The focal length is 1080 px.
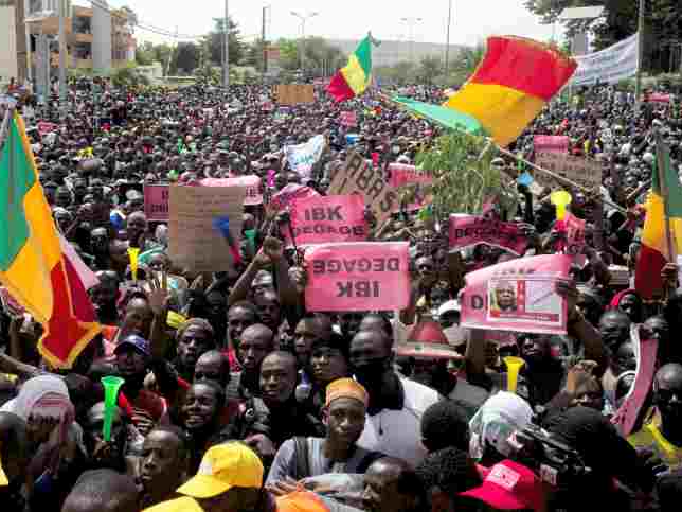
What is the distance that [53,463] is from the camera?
13.0 feet

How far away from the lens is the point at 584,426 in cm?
317

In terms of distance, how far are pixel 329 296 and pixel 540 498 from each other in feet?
8.63

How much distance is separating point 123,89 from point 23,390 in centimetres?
4237

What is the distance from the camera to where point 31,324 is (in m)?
5.86

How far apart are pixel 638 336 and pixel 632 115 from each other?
24288mm

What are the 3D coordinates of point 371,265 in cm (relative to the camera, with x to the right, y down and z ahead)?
(16, 5, 569)

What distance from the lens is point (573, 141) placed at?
818 inches

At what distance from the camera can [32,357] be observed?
572 centimetres

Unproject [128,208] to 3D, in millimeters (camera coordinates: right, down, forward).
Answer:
(-2088, -469, 10696)

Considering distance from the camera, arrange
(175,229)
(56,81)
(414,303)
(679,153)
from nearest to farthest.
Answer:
(414,303)
(175,229)
(679,153)
(56,81)

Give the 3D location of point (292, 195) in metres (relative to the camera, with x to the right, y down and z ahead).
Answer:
(-0.44, -0.56, 9.97)

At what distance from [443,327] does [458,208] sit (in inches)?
174

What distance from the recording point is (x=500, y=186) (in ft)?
33.7

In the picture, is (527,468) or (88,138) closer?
(527,468)

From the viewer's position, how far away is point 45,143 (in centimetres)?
1902

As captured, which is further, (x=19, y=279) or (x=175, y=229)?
(x=175, y=229)

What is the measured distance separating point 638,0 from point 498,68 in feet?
139

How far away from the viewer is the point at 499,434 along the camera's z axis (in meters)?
3.58

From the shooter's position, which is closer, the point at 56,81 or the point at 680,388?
the point at 680,388

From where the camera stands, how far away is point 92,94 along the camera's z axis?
36438 mm

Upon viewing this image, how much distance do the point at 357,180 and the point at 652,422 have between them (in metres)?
4.95

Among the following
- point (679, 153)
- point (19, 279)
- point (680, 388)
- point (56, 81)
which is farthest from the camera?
point (56, 81)
